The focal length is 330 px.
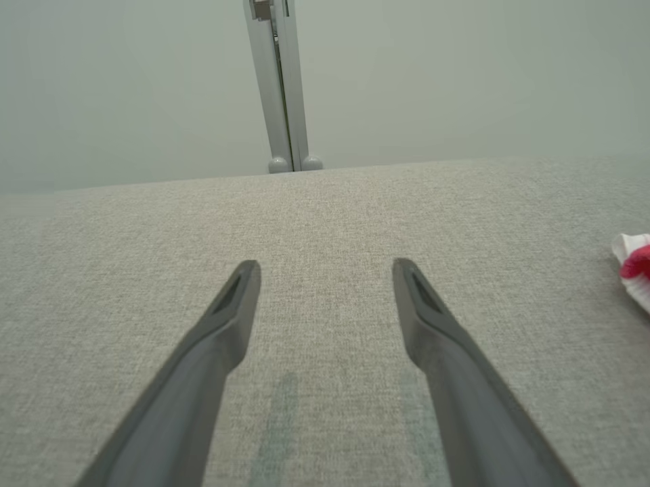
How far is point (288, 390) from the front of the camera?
12.9cm

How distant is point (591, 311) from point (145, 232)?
0.260 metres

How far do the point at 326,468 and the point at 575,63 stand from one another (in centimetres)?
69.1

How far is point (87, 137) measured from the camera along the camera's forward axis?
2.018ft

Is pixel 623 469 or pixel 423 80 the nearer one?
pixel 623 469

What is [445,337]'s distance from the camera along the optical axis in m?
0.078

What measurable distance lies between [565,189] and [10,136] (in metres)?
0.889

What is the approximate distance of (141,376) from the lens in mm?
137

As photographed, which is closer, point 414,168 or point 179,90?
point 414,168

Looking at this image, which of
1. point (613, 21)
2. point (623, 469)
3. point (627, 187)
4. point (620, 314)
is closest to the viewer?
point (623, 469)

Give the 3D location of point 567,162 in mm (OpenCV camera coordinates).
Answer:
(207, -69, 288)

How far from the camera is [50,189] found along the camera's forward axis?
2.234ft

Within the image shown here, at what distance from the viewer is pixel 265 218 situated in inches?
9.13

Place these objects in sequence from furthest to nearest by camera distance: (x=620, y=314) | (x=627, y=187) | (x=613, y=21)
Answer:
(x=613, y=21) > (x=627, y=187) > (x=620, y=314)

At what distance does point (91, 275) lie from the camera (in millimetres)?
191

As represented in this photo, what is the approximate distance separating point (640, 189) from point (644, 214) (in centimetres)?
4.1

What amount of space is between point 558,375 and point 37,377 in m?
0.217

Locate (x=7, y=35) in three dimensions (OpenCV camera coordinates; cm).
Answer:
(-52.8, -34.7, 50.5)

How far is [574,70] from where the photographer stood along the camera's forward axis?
539mm

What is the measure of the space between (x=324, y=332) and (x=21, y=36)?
728 millimetres

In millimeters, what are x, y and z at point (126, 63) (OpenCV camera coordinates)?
(-335, -304, 540)

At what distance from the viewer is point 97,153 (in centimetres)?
63.6

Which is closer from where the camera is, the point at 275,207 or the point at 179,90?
the point at 275,207
